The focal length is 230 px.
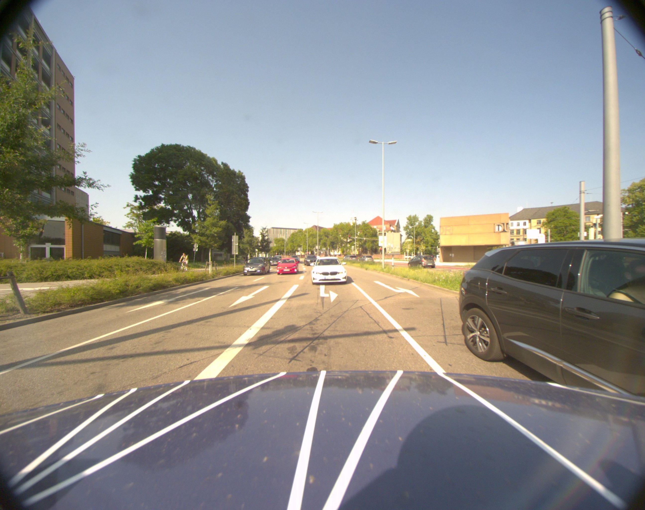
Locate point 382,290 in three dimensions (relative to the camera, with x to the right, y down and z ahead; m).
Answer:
(2.60, 1.48, 10.09)

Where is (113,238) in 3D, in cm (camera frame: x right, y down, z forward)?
(-2636, -236, 2834)

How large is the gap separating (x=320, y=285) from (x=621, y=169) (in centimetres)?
1051

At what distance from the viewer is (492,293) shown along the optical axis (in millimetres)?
2970

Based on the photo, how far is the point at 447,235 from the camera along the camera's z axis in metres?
37.2

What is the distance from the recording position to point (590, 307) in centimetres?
229

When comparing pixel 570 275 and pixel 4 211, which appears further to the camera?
pixel 4 211

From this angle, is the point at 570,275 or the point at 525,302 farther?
the point at 525,302

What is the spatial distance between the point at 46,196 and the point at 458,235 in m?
42.2

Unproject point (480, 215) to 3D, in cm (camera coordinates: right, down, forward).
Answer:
(2424, -646, 3511)

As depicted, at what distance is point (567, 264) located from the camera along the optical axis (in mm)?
2269

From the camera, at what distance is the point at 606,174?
17.2 feet

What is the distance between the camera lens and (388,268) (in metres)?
21.4

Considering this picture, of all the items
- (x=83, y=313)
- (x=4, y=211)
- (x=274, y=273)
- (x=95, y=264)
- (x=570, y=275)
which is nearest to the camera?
(x=570, y=275)

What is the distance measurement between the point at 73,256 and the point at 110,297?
18.0 m

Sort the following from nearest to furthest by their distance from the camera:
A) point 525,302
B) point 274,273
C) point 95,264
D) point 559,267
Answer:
1. point 559,267
2. point 525,302
3. point 95,264
4. point 274,273

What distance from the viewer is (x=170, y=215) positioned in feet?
112

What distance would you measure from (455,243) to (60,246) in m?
47.2

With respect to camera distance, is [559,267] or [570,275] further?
[559,267]

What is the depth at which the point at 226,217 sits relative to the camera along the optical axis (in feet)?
119

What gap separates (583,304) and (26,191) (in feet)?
38.0

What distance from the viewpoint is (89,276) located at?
1477 centimetres

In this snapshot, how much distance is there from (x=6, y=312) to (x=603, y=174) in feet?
50.8
